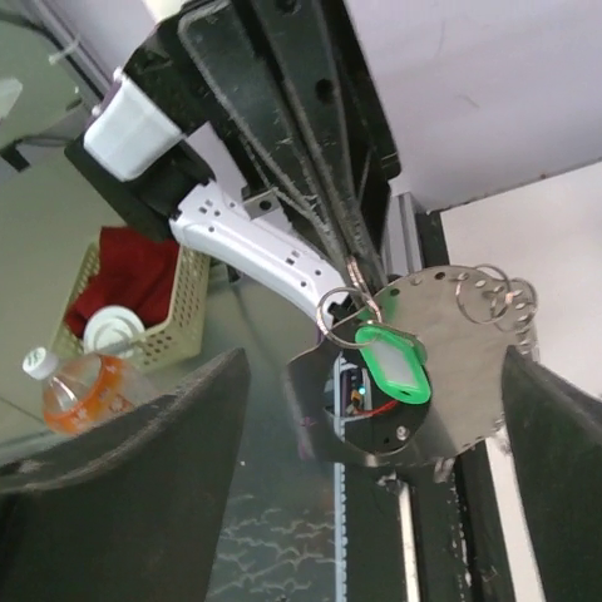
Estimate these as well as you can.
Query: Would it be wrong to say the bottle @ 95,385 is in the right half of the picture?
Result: yes
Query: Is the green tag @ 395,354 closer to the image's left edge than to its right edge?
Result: no
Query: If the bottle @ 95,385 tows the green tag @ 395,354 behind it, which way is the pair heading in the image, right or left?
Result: left
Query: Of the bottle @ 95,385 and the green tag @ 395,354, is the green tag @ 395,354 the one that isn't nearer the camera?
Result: no
